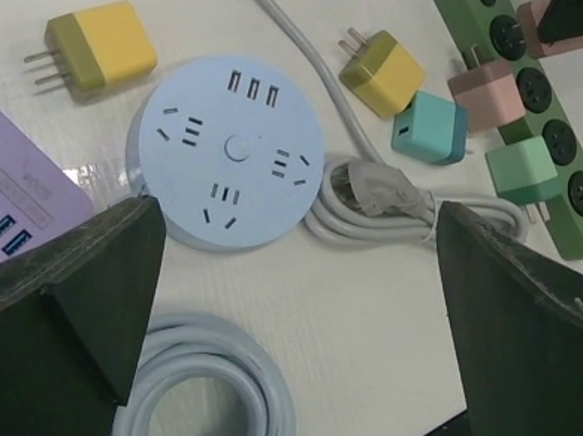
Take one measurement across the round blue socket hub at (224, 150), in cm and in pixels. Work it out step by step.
True span: about 10.5 cm
Endpoints: (167, 79), (289, 230)
Span in pixels = sqrt((289 - 167)^2 + (230 - 79)^2) = 194 px
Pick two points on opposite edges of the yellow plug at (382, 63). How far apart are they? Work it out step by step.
True span: about 4.3 cm
Endpoints: (356, 93), (399, 45)
Span in pixels = sqrt((399 - 356)^2 + (93 - 45)^2) = 64 px
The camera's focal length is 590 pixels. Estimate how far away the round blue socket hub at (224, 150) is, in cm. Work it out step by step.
Depth = focal length * true span / span in pixels = 590 * 10.5 / 194 = 31.9 cm
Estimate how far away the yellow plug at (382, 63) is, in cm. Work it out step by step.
Depth = focal length * true span / span in pixels = 590 * 4.3 / 64 = 39.6 cm
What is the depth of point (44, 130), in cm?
30.1
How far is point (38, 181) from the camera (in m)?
0.268
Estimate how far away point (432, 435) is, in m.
0.374
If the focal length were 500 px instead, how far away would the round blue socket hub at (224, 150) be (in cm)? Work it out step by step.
Depth = focal length * true span / span in pixels = 500 * 10.5 / 194 = 27.1 cm
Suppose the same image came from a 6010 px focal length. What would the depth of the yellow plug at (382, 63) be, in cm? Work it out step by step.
Depth = focal length * true span / span in pixels = 6010 * 4.3 / 64 = 403.8 cm
